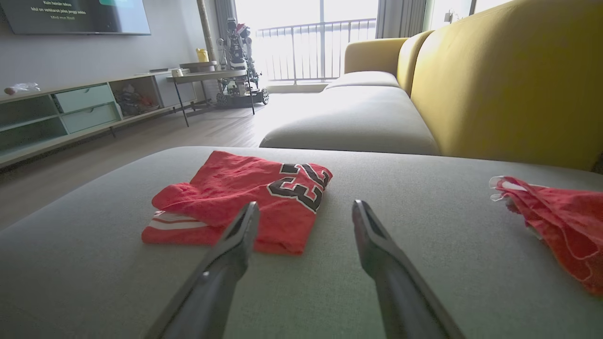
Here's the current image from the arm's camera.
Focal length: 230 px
Quick one: depth of the spot at pixel 89,49? Give it in metres. Answer: 2.1 m
When you look at this picture and think about how far things are from the camera, which would you say is nearer, the spot at pixel 79,108 or the spot at pixel 556,251? Answer: the spot at pixel 556,251
If I'm looking through this camera, how far away is the spot at pixel 178,178? Give it in metres. Answer: 0.4 m
distance camera the spot at pixel 266,64
Give it in metres. Answer: 3.8 m
which of the spot at pixel 150,136 and the spot at pixel 128,185 does the camera see from farther away Answer: the spot at pixel 150,136
Next, the distance between the spot at pixel 178,178 and the spot at pixel 128,185. Give it in metres. Answer: 0.1 m
